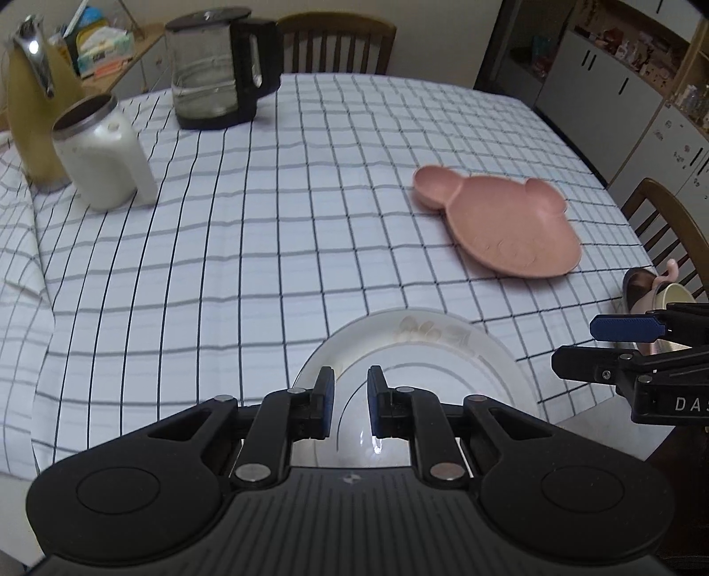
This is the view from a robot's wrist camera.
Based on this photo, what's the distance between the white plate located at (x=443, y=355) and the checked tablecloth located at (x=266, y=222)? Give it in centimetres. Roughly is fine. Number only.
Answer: 22
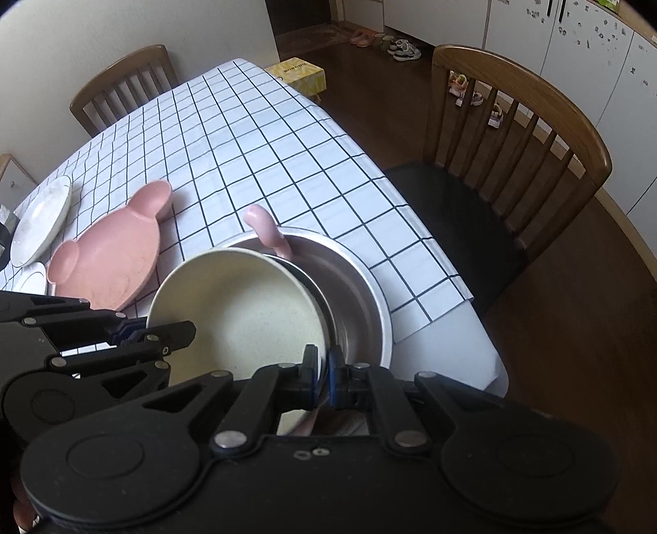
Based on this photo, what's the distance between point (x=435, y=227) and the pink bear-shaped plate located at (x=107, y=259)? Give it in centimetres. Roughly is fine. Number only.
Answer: 64
